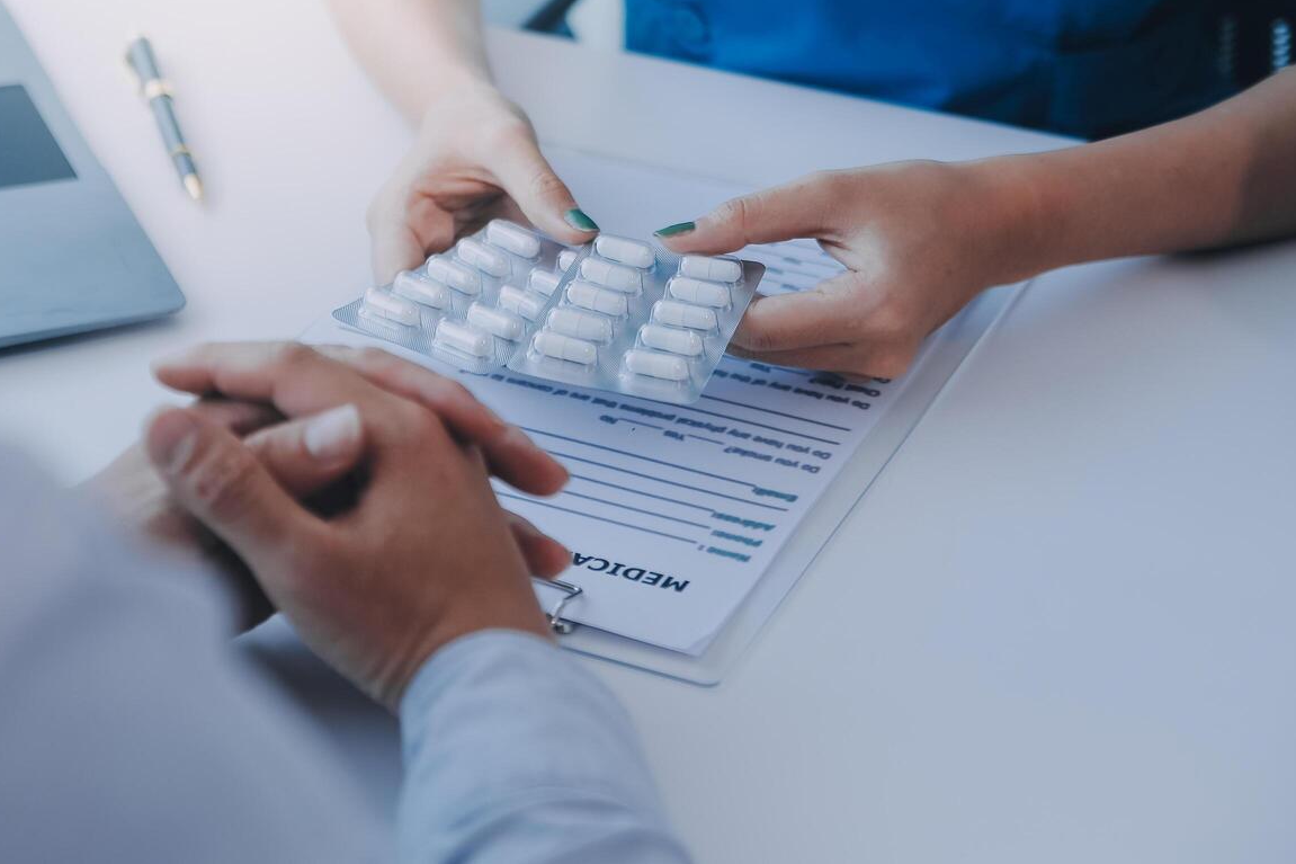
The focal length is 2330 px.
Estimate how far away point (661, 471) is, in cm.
82.2
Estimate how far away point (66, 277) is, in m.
0.907
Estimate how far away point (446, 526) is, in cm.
70.8
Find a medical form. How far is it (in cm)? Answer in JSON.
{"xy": [677, 459], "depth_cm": 82.8}
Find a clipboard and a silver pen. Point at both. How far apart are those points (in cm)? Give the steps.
Clipboard: at (807, 530), depth ≈ 79.9 cm
Silver pen: at (163, 113), depth ≈ 102.9 cm
Offset in the image plane ≈ 31.2 cm
Depth offset = 102.9 - 79.9 = 23.0 cm
Distance = sqrt(offset in the image plane^2 + depth offset^2) = sqrt(31.2^2 + 23.0^2) = 38.8 cm
